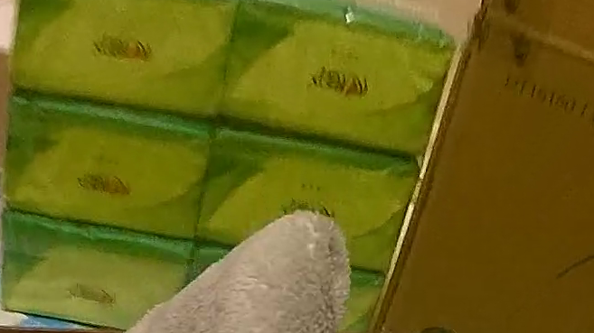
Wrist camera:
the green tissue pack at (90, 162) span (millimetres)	128
